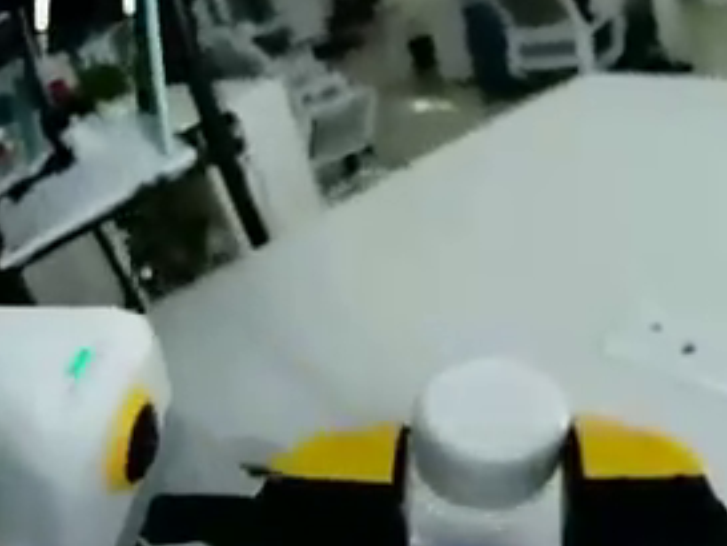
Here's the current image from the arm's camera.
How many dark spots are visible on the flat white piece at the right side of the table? There are two dark spots on the flat white piece.
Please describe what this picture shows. The picture shows a yellow and black gripper around a white cylindrical object above a pale work surface, with part of a white casing at the left and a cluttered, blurry room in the background.
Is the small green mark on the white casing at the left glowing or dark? The small green mark appears to be glowing.
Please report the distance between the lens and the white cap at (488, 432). The white cap at (488, 432) sits about 10.4 cm away.
